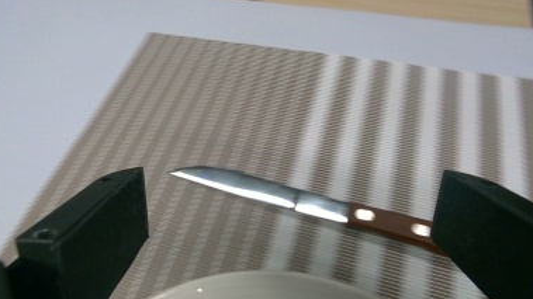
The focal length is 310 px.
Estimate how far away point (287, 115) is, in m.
0.197
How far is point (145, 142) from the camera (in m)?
0.200
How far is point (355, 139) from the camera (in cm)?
18.3
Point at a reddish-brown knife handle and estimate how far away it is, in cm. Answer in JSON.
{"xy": [394, 225], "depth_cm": 15.1}
